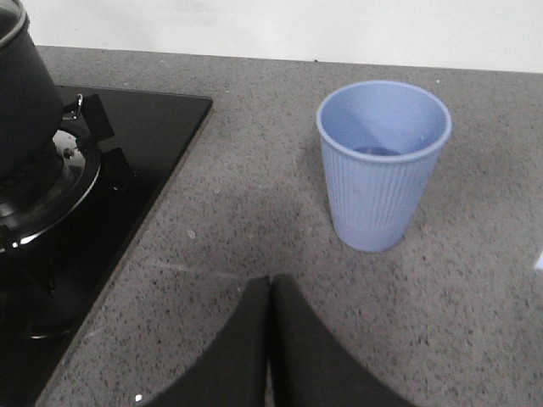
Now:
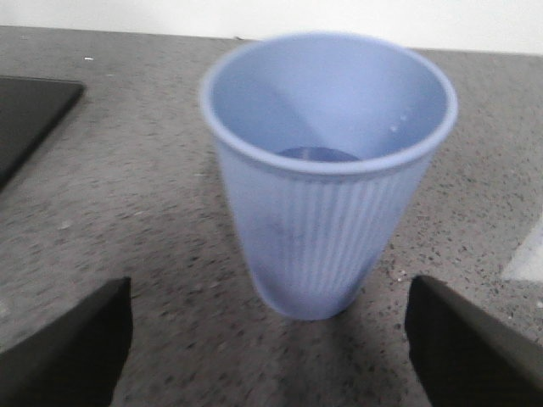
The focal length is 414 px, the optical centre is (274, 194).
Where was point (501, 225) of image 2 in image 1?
[500, 202]
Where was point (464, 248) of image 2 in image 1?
[472, 216]
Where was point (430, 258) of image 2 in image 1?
[449, 221]
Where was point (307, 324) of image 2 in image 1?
[367, 253]
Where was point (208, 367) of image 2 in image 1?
[310, 271]
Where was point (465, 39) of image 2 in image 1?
[495, 64]
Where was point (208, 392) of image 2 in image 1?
[311, 283]
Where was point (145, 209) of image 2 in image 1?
[263, 184]
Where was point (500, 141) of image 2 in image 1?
[511, 144]
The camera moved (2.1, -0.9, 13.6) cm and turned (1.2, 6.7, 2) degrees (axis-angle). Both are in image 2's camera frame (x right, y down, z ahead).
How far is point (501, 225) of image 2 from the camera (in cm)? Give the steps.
In image 1: (500, 202)
Lens distortion: small
With the camera's turn undone = (500, 202) rotated by (-1.2, -6.7, -2) degrees = (441, 203)
Shift in x = 441 - 501 = -60 px
Pixels from centre = 441 - 274 = 167 px
Depth = (focal length * move right - pixels from centre * move ahead) / shift = (414 * 2.1 - 167 * 13.6) / (-60) = (869.4 - 2271.2) / (-60) = -1401.8 / (-60) = 23.4 cm
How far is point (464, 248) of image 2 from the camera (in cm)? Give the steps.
In image 1: (472, 216)
Lens distortion: small
With the camera's turn undone = (472, 216) rotated by (-1.2, -6.7, -2) degrees = (416, 218)
Shift in x = 416 - 464 = -48 px
Pixels from centre = 416 - 274 = 142 px
Depth = (focal length * move right - pixels from centre * move ahead) / shift = (414 * 2.1 - 142 * 13.6) / (-48) = (869.4 - 1931.2) / (-48) = -1061.8 / (-48) = 22.1 cm
